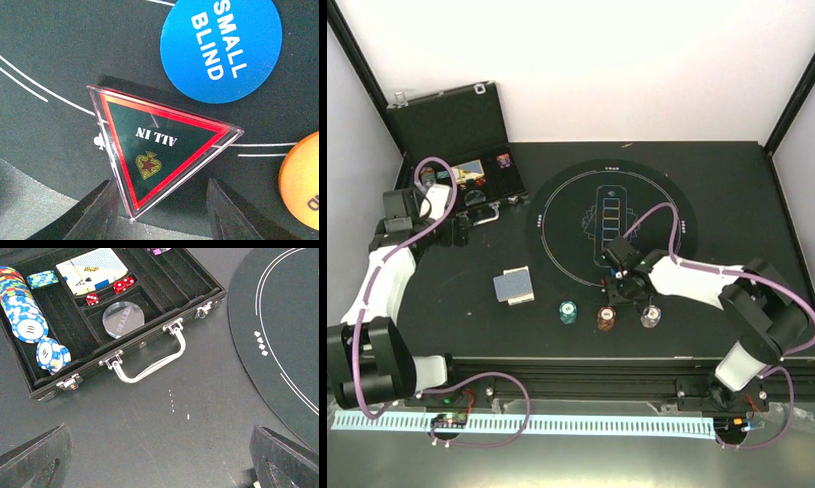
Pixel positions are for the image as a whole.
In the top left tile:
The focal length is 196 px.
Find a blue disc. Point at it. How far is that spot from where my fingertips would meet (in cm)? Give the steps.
Where the fingertips would meet: pixel (163, 188), depth ≈ 9.6 cm
Blue disc: pixel (222, 45), depth ≈ 7.4 cm
Ahead = object depth - fingertip depth = 7.4 - 9.6 = -2.2 cm
Right of the fingertips ≈ 2.2 cm
Down from the fingertips ≈ -6.2 cm
Distance = √(ahead² + right² + down²) = √((-2.2)² + 2.2² + (-6.2)²) = 6.9 cm
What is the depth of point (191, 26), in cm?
7.5
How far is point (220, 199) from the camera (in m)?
0.07
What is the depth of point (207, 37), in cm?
7.5
